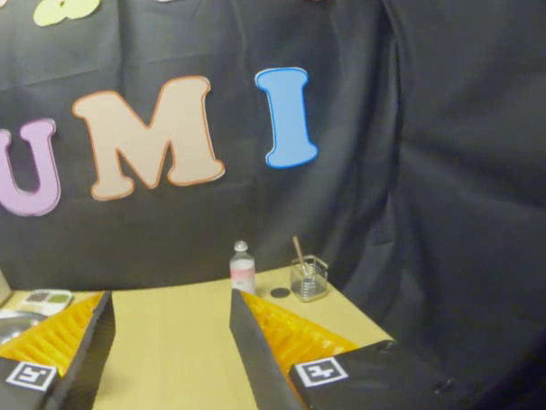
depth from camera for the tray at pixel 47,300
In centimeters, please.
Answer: About 58.4 centimeters.
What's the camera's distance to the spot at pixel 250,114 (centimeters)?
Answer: About 77.3 centimeters.
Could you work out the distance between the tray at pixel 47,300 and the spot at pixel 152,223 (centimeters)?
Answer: About 40.5 centimeters.
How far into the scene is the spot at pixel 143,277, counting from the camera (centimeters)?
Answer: About 76.6 centimeters.
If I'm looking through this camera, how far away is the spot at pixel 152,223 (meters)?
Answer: About 0.738 meters.
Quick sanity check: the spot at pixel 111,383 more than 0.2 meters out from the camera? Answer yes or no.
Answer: Yes.
